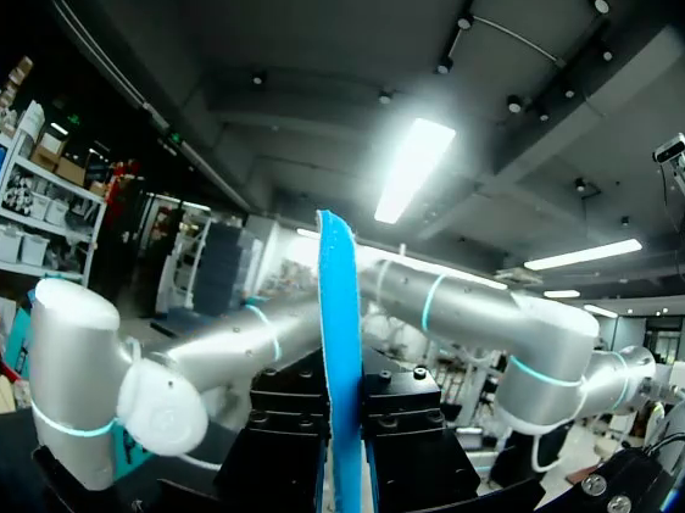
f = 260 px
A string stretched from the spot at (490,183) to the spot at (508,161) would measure 0.5 metres.
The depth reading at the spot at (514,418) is 0.2 metres.
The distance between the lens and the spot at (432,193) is 4.2 metres.
